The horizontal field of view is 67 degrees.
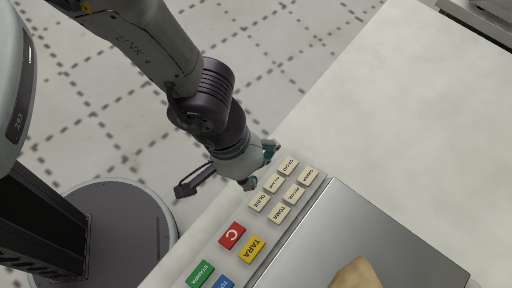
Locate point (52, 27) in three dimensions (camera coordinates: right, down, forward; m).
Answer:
(-1.077, -0.617, 2.053)

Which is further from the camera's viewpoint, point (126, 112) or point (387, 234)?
point (126, 112)

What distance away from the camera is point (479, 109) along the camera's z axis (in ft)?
3.11

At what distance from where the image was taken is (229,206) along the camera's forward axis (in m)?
0.80

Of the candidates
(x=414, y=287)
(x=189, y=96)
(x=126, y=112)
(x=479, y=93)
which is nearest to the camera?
(x=189, y=96)

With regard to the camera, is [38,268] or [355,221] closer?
[355,221]

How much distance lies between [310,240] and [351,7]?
1.91 meters

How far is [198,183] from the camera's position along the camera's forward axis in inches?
20.26

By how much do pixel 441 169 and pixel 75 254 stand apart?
3.612 feet

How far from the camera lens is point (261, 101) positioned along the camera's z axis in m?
1.95

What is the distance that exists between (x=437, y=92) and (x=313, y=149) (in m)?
0.36

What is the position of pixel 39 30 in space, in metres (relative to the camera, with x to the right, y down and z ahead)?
(-1.138, -0.597, 2.038)

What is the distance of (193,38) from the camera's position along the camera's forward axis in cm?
208.6

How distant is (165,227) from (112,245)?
190mm

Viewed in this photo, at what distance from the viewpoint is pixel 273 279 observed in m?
0.65

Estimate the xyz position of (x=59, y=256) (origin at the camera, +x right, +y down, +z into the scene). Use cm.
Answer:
(-56.7, 32.5, 111.9)

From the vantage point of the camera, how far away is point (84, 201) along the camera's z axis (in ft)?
4.68

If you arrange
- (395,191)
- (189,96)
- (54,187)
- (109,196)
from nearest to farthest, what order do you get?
(189,96) → (395,191) → (109,196) → (54,187)

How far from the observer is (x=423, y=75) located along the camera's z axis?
38.60 inches

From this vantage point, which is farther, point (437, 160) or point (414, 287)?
point (437, 160)

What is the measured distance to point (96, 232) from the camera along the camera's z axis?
54.36 inches

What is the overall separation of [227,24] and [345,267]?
5.818 feet

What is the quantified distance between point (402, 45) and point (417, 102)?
174 millimetres
